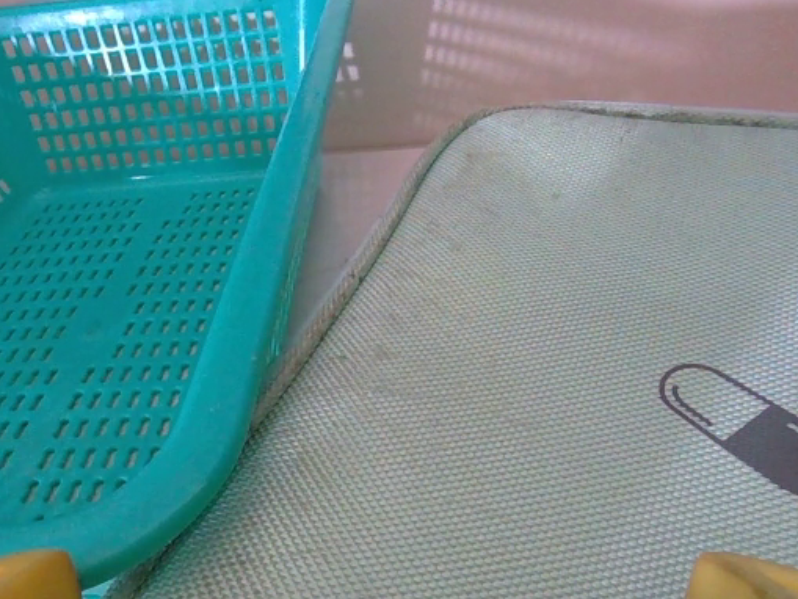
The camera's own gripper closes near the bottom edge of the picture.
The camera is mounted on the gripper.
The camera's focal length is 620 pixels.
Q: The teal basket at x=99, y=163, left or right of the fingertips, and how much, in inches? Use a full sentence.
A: Taken left-right from the claw, the teal basket is located 7.1 in left.
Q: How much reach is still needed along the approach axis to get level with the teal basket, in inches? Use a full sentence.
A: The remaining forward travel before the fingers are even with the teal basket is 13.3 in.
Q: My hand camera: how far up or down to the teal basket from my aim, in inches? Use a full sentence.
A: In the wrist view, the vertical jog that puts the tool tip in line with the teal basket is 0.4 in up.
